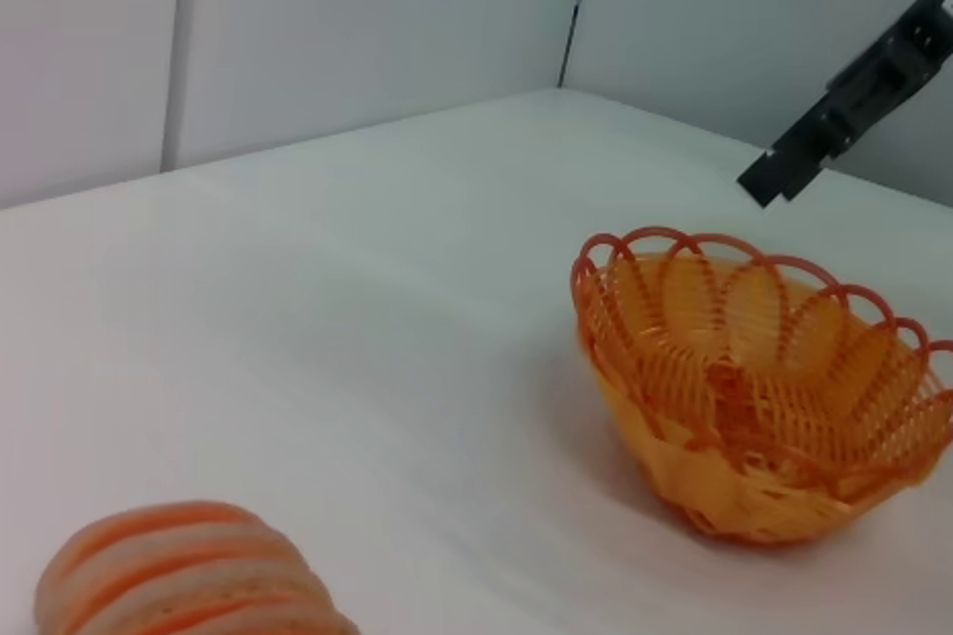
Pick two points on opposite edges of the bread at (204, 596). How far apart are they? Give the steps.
Physical size ≈ 6.3 cm
Edge pixels: (35, 596), (330, 596)
Apparent size = 330 − 35 = 295 px
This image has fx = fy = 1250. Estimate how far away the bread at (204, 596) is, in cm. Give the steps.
Depth = focal length × physical size ÷ apparent size = 1250 × 6.3 ÷ 295 = 26.7 cm
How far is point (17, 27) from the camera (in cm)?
49.0
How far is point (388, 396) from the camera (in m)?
0.429
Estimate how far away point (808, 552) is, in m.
0.392
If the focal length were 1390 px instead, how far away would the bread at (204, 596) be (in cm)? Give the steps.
Depth = focal length × physical size ÷ apparent size = 1390 × 6.3 ÷ 295 = 29.7 cm
